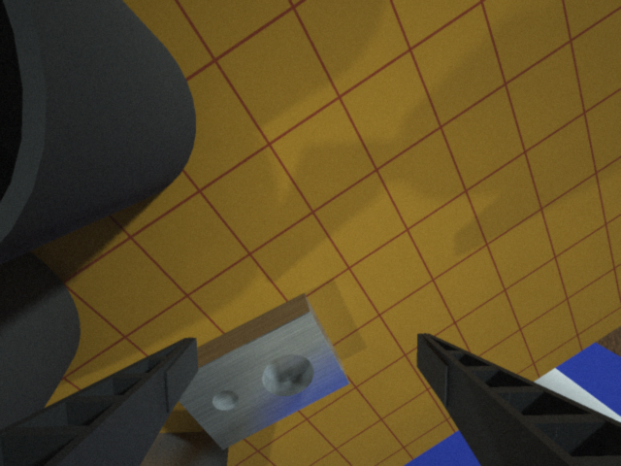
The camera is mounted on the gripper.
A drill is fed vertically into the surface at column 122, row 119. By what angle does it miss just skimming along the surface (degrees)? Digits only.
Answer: 0
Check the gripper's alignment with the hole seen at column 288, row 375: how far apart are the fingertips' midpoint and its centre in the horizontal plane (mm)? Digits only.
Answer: 44
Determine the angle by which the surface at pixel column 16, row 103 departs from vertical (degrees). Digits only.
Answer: 90
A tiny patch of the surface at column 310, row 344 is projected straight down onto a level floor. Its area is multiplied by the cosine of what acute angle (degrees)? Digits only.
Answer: 0
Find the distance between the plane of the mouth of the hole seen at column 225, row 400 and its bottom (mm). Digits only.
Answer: 3
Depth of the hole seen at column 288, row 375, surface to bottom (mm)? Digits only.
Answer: 11
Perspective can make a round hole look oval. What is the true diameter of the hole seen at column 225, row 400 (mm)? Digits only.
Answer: 15
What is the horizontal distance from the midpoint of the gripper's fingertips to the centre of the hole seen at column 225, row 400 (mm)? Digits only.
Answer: 72
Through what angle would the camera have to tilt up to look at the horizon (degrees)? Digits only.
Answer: 70
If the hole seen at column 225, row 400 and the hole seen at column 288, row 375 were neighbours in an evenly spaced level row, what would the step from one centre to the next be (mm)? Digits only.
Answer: 41
